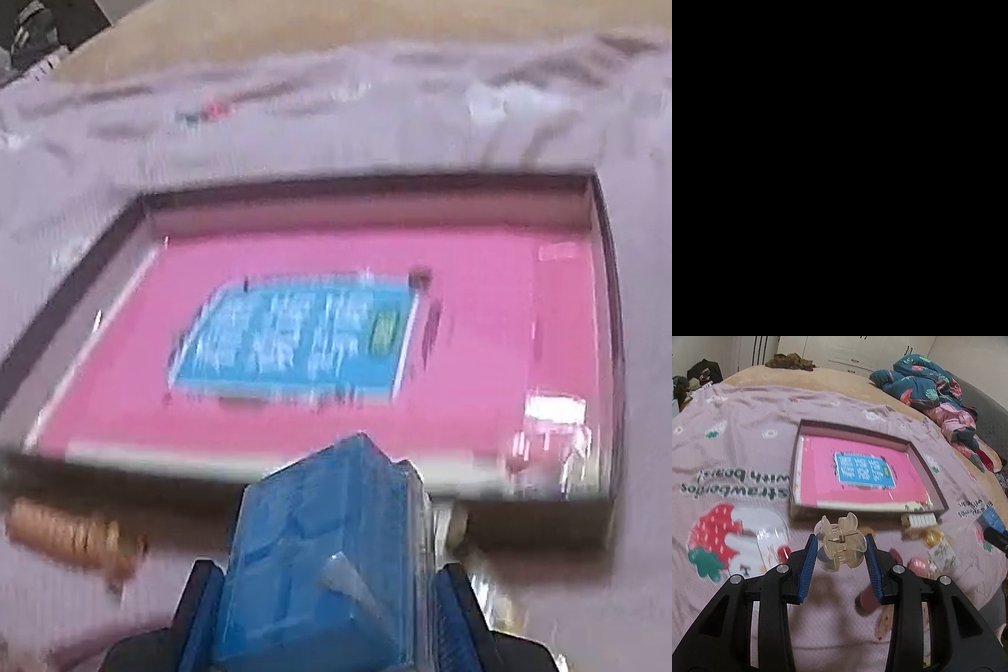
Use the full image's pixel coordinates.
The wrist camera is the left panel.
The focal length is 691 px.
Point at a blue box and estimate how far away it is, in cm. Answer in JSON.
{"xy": [323, 584], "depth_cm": 10.2}
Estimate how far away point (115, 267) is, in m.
0.433
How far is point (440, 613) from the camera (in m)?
0.111
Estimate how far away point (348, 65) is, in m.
0.609
